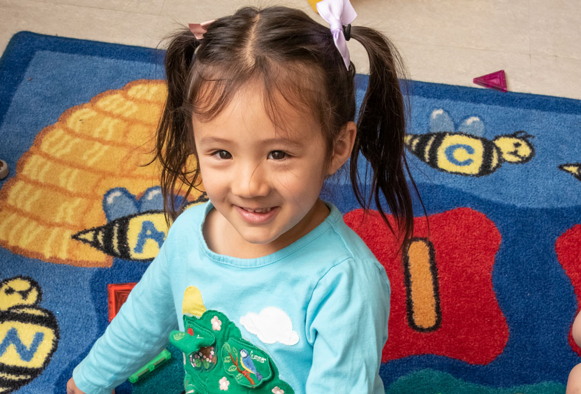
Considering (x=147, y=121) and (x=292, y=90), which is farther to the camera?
(x=147, y=121)

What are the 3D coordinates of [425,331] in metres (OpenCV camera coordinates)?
(0.25, 0.25, 1.09)

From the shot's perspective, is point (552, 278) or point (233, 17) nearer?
point (233, 17)

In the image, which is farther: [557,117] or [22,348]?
[557,117]

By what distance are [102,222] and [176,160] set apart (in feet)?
1.42

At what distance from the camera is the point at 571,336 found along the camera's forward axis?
1.09 meters

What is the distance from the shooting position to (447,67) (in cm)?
159

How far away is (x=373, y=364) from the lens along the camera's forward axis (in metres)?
0.66

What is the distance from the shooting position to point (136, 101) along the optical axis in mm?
1403

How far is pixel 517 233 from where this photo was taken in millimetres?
1220

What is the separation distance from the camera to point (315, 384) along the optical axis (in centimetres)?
66

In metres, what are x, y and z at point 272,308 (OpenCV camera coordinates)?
(-0.02, 0.13, 0.70)

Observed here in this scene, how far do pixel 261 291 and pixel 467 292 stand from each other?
569mm

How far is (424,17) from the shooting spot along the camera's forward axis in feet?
5.74

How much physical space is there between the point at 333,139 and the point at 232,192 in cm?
13

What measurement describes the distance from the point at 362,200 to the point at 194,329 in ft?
1.80

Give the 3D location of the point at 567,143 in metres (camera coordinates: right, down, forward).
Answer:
(0.65, -0.12, 1.39)

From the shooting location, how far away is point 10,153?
1286 millimetres

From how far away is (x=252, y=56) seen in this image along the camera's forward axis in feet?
1.99

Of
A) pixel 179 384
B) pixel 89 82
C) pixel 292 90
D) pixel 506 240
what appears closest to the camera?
pixel 292 90

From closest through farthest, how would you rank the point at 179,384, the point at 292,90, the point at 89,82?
the point at 292,90 → the point at 179,384 → the point at 89,82

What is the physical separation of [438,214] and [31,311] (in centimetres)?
81

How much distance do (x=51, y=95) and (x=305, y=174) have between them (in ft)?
3.26
